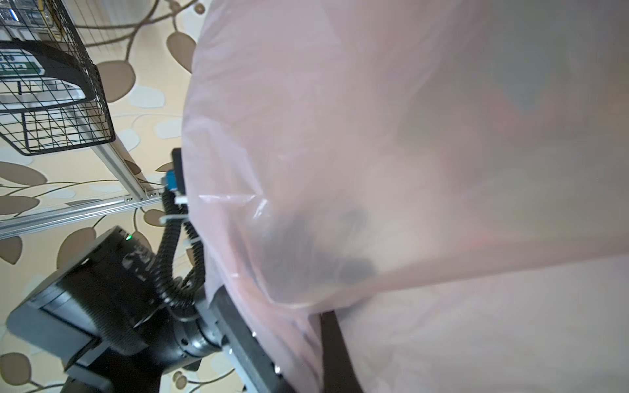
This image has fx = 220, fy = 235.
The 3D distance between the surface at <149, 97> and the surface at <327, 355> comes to 58.3 cm.
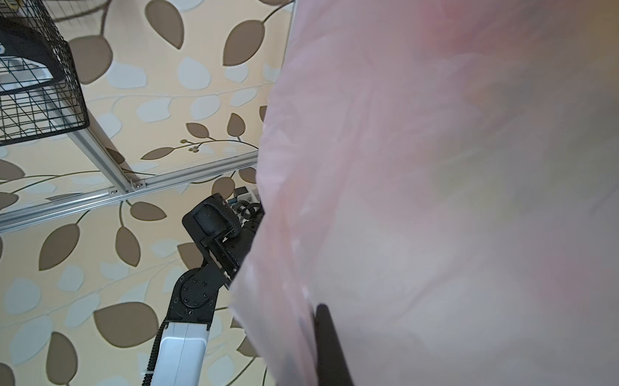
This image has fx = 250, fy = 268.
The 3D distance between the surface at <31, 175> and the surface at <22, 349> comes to 36.6 cm.
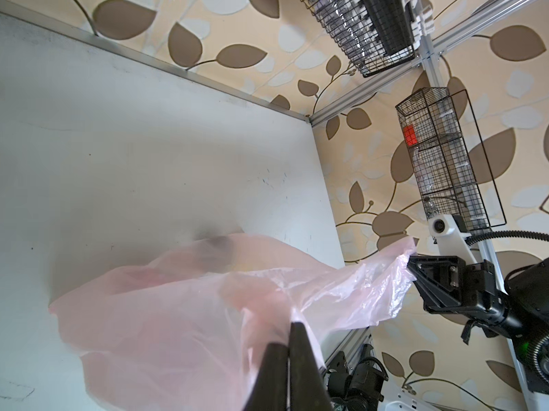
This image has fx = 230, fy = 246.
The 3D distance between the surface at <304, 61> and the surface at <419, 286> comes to 55.8 cm.
